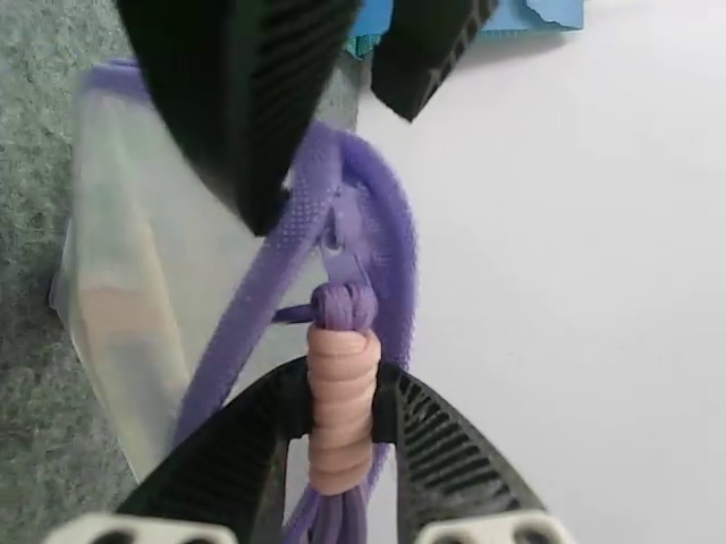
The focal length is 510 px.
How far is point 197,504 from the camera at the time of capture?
0.08 m

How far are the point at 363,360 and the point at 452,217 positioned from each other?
1.187 ft

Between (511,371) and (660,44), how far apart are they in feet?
0.93

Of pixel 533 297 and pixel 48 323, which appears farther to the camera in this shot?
pixel 533 297

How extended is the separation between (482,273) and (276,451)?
367 millimetres

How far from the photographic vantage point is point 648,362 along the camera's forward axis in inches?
15.46

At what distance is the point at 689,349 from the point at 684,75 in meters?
0.21

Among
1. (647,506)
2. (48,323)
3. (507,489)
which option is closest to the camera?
(507,489)

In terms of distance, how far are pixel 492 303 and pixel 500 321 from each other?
0.02 m

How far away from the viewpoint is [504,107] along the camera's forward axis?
448 mm

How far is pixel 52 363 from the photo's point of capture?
272 millimetres

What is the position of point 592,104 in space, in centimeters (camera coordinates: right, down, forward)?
(19.2, -13.3, 42.3)

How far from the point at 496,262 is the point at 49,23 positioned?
0.34 metres

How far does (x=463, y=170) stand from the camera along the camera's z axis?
1.495 ft

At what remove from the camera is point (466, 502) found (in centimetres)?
8.1

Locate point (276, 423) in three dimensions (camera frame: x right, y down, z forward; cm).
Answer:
(-1.6, 3.1, 10.1)

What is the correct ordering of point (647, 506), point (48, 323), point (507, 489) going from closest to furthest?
1. point (507, 489)
2. point (48, 323)
3. point (647, 506)

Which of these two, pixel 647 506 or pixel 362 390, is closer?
pixel 362 390

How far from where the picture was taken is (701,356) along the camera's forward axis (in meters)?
0.38

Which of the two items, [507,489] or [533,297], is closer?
[507,489]

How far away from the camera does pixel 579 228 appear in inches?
16.47

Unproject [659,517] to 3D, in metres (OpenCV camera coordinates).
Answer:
(0.220, 0.182, 0.374)

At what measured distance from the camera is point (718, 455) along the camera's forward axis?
375 millimetres
